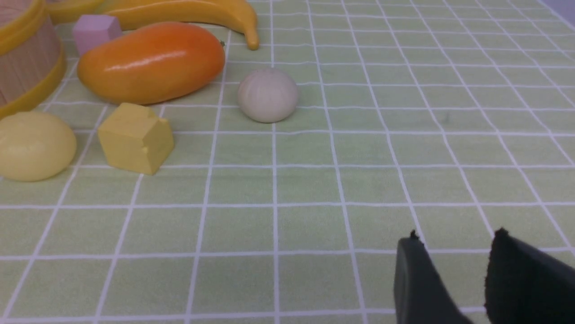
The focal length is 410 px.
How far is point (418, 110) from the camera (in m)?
0.364
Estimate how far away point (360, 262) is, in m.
0.248
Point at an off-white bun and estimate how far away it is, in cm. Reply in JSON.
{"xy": [267, 94], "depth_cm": 32.5}
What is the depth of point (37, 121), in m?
0.276
